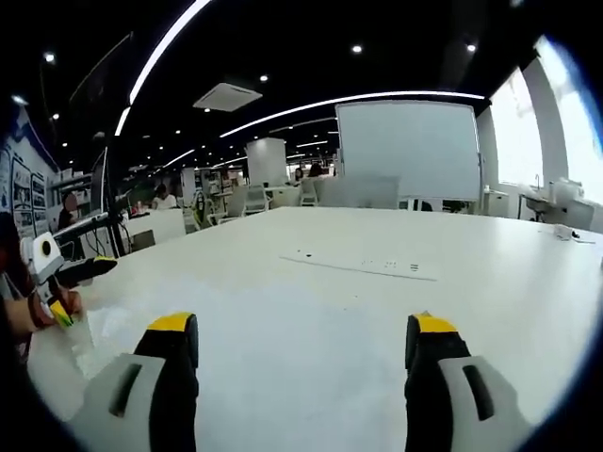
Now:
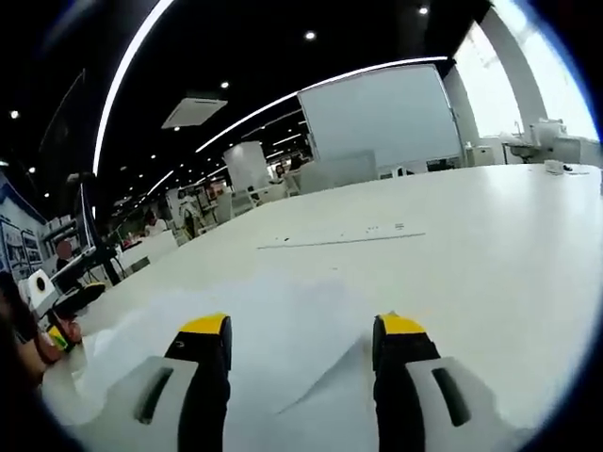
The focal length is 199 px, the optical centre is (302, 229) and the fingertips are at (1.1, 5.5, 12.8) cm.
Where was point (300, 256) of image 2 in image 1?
[318, 276]
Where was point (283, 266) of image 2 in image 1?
[302, 282]
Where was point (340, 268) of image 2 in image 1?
[358, 298]
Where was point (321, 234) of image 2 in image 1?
[341, 257]
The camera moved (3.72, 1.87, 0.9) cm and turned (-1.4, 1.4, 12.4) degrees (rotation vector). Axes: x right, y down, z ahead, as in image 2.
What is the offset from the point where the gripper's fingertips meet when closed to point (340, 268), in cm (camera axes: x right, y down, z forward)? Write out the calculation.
In image 1: (358, 298)
Lens distortion: too large to triangulate
Depth by eye ≈ 22.1 cm
Right of the camera ≈ 4.4 cm
Down from the camera ≈ 4.6 cm
From the fingertips = (right, down, depth) - fingertips = (4.4, 4.6, 22.1) - (1.1, 5.5, 12.8) = (3.3, -0.9, 9.3) cm
Between the fingers? no
